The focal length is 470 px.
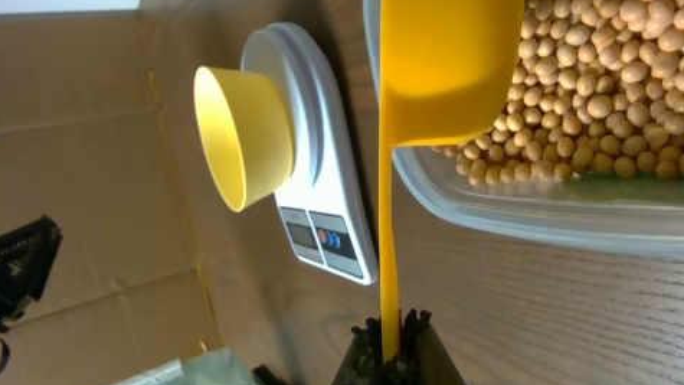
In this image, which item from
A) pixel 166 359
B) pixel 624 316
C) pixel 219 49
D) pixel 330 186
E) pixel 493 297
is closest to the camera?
pixel 624 316

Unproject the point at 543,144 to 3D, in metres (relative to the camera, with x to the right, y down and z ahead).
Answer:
(0.070, -0.017, 0.157)

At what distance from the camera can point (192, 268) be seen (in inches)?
45.01

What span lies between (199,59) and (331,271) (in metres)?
0.442

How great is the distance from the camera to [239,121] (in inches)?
13.38

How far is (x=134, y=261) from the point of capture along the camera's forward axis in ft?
3.556

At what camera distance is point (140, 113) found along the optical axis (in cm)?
108.7

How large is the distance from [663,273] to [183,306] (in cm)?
111.1

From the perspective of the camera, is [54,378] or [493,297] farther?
[54,378]

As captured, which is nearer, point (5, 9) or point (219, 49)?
point (219, 49)

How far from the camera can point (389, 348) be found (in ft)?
0.264

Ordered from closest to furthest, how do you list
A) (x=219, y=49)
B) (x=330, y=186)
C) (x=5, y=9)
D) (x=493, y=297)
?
(x=493, y=297), (x=330, y=186), (x=219, y=49), (x=5, y=9)

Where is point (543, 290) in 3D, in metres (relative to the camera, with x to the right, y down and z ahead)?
(0.104, 0.051, 0.232)

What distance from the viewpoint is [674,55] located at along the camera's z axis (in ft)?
0.400

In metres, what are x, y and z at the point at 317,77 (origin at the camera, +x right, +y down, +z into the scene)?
(-0.017, -0.085, 0.347)

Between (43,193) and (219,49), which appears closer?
(219,49)

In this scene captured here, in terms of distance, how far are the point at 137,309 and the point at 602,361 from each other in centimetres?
107.3

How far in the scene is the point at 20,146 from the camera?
3.242 feet

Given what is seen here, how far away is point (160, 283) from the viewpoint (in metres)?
1.112

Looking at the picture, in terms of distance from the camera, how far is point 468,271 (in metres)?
0.282

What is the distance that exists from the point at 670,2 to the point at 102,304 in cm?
116.0

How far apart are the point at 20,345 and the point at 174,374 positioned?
315 millimetres

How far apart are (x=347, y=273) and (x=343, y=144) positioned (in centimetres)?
11.3
